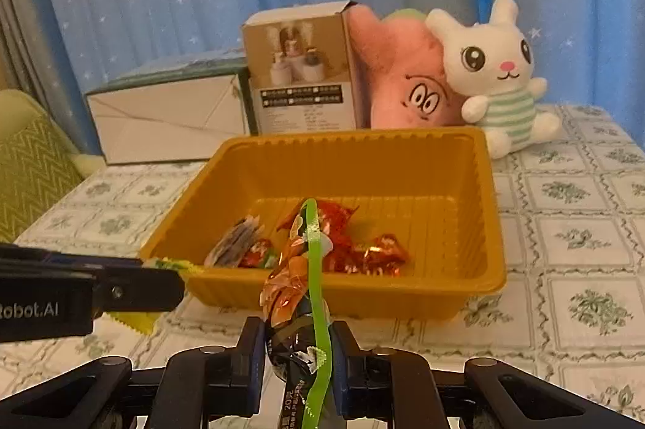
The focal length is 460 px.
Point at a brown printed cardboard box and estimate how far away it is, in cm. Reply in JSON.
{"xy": [305, 72], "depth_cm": 55.6}
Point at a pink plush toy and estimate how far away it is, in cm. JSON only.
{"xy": [401, 53], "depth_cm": 53.0}
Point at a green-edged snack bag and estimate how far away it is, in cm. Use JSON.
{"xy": [295, 310], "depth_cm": 13.8}
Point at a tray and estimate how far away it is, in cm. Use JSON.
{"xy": [421, 186], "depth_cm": 44.5}
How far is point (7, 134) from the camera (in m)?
1.175
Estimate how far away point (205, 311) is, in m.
0.379
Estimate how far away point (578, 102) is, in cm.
62.6
